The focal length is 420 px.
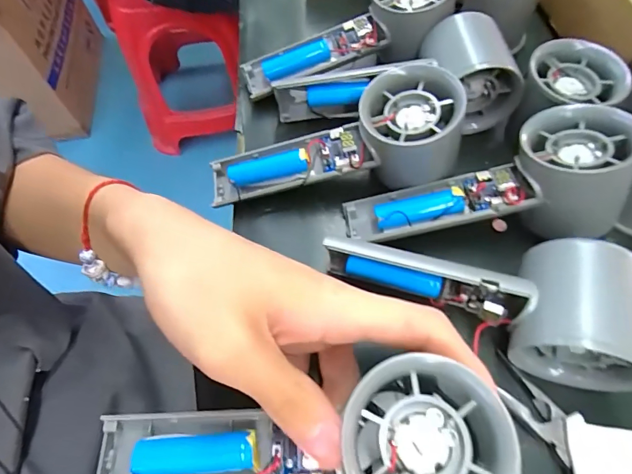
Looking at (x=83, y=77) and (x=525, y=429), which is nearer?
(x=525, y=429)

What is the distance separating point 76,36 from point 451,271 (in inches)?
53.97

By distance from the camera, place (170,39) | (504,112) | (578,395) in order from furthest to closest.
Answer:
(170,39) → (504,112) → (578,395)

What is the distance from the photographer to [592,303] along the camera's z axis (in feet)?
0.579

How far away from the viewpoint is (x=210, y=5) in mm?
741

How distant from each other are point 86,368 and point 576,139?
0.364 metres

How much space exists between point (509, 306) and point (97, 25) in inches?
62.23

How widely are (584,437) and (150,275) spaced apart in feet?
0.680

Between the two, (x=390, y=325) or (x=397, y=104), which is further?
(x=397, y=104)

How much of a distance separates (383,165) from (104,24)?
148.7cm

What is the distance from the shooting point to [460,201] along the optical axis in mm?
233

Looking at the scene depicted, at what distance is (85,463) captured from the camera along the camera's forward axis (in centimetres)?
28.3

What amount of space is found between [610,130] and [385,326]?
17.1 cm

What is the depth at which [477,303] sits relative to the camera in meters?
0.220

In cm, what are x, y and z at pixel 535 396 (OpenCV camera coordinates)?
(11.2, 8.1, 21.0)

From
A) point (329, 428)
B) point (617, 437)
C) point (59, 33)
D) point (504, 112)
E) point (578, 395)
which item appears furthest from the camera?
point (59, 33)

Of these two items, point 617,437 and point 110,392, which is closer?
point 617,437

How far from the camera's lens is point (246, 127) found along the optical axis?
31.3cm

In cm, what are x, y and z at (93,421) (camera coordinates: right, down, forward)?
(-15.6, 13.0, 30.2)

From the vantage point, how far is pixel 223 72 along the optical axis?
128.5cm

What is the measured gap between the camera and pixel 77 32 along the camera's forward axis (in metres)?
1.221

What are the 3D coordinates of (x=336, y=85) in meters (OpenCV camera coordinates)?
(0.014, -0.101, 0.278)

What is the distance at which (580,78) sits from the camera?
25.6 cm
